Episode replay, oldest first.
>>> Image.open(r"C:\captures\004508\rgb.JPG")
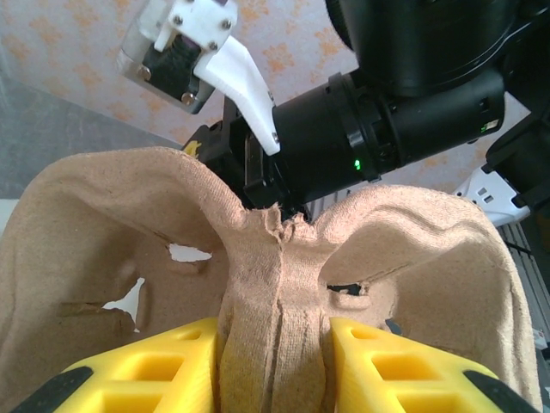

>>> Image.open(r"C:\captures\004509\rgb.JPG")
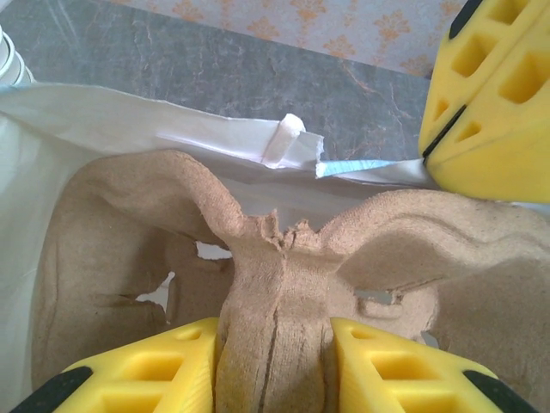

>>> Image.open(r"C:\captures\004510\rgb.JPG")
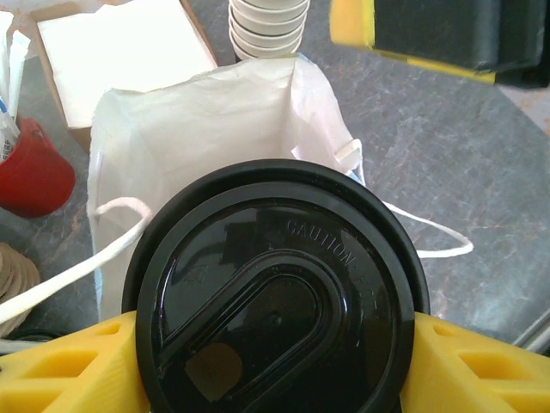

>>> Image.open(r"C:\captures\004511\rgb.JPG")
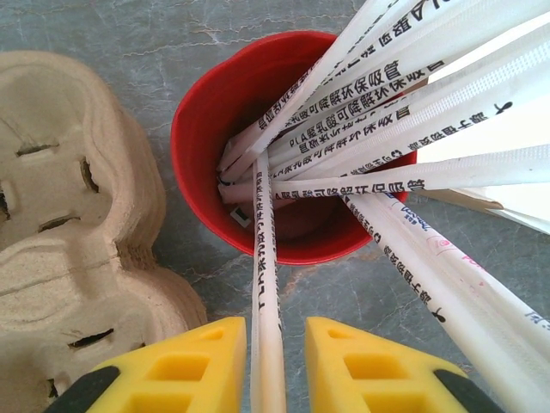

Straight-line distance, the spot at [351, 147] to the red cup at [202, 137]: 7.3 cm.
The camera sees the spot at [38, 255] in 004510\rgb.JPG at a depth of 40.6 cm.
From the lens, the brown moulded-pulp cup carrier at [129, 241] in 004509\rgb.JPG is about 12.2 cm away.
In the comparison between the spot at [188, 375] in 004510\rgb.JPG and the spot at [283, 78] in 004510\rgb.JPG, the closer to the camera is the spot at [188, 375] in 004510\rgb.JPG.
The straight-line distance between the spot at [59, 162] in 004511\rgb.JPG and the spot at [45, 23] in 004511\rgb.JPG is 13.8 cm.
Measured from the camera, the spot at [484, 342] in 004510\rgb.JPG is 7.4 cm away.
